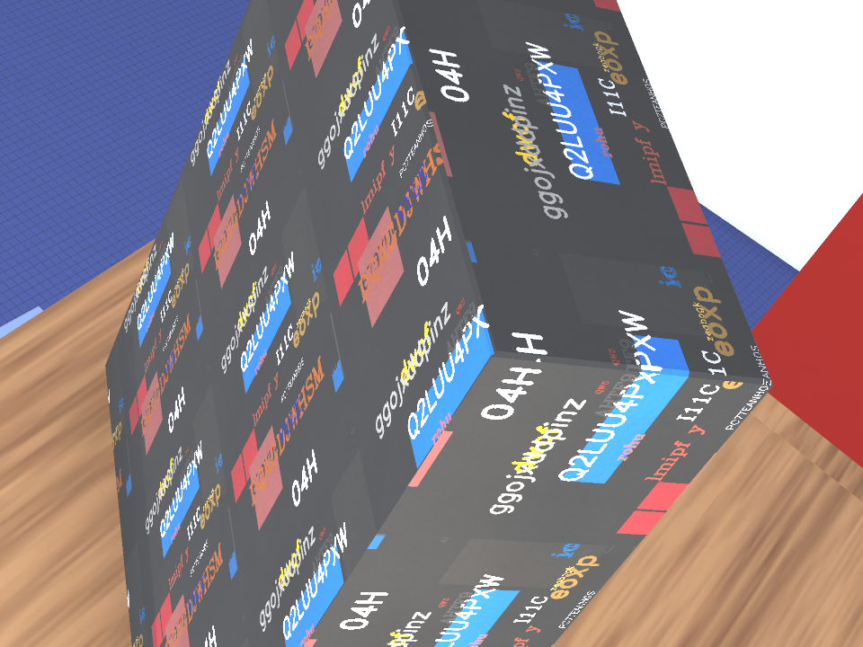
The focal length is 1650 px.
(1) Figure out whether point (752,38) or point (453,351) is nearer the camera.
Solution: Point (453,351)
(2) Seen from the camera, which is farther off, point (665,639) or point (402,418)?
Solution: Point (665,639)
(3) Of point (681,154) and point (486,271), which is a longer way from the camera?
Solution: Point (681,154)
(4) What's the camera's distance to point (423,462)?
Solution: 0.305 m
(5) how far between point (752,38) and point (486,271)
Solution: 3.012 m
(6) Based on this photo, what's the distance between point (453,351) and point (665,639)?
Solution: 0.285 m
